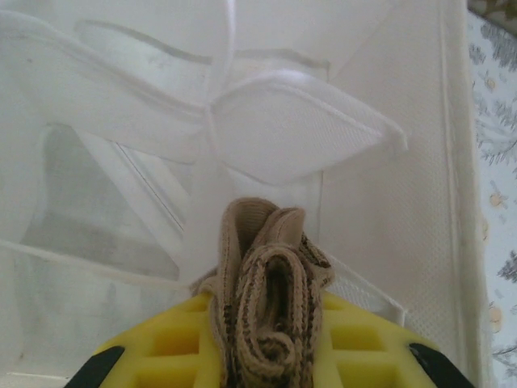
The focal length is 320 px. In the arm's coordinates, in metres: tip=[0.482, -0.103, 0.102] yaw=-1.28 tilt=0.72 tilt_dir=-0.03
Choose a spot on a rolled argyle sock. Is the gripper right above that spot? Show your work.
Rolled argyle sock: pixel (266, 291)
Going straight down, the gripper lands at: (267, 309)
Error right in the picture ≈ -0.004 m
Error up in the picture ≈ 0.007 m
Picture right, in the arm's axes = (cos(yaw), sin(yaw)) = (cos(-1.28), sin(-1.28)) = (0.287, -0.958)
Picture up, in the arm's axes = (-sin(yaw), cos(yaw)) = (0.958, 0.287)
Move = error right × picture right + error up × picture up = -0.004 × (0.287, -0.958) + 0.007 × (0.958, 0.287) = (0.006, 0.006) m
Goal = tip + move = (0.482, -0.103) + (0.006, 0.006) = (0.488, -0.097) m
Distance to move = √(0.006² + 0.006²) = 0.008 m
Lined up (within 0.02 m)? 0.008 < 0.02, so yes
